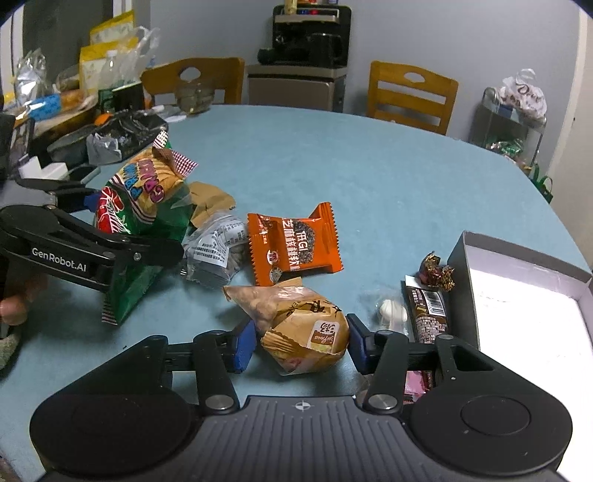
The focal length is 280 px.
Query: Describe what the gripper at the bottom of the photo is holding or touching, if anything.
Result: It has a tan and golden-brown wrapped packet between its blue-tipped jaws.
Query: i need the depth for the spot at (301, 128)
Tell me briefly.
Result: The depth at the spot at (301, 128) is 504 mm.
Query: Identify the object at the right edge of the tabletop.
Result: It is an open, shallow box with a white inside and grey sides.
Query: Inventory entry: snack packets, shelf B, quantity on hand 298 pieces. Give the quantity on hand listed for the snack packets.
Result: 298 pieces
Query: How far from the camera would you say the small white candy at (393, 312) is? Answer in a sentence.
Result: The image puts the small white candy at (393, 312) at a depth of 185 mm.
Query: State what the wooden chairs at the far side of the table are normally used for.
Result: Sitting on
